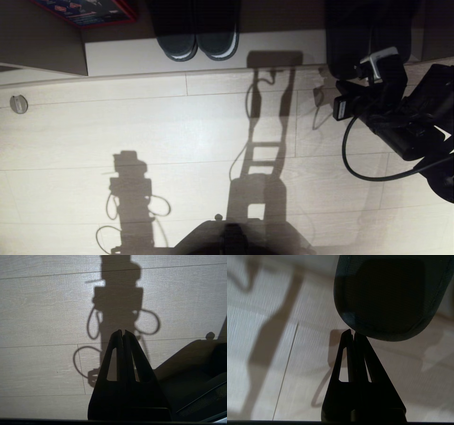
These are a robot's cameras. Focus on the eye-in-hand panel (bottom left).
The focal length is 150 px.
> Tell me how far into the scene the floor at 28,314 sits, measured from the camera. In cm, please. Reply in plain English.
The estimated depth of the floor at 28,314 from the camera is 42.6 centimeters.
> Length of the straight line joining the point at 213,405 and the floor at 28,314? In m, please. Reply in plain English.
Measured in 3D, the distance from the point at 213,405 to the floor at 28,314 is 0.483 meters.
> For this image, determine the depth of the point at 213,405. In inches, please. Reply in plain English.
The range from the camera to the point at 213,405 is 10.9 inches.
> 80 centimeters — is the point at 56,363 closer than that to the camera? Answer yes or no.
yes
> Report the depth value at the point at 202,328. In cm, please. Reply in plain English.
Along the camera's viewing axis, the point at 202,328 is 44.7 centimeters out.
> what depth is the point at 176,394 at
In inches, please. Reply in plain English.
From the lens, the point at 176,394 is about 16.0 inches away.
